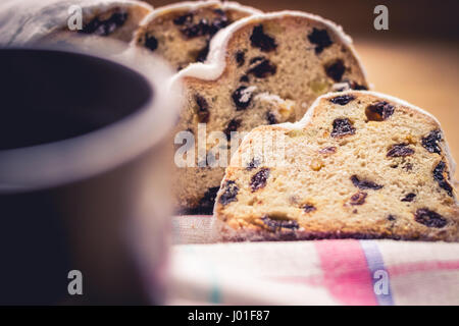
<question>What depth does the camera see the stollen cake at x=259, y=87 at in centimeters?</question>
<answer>33.5 cm</answer>
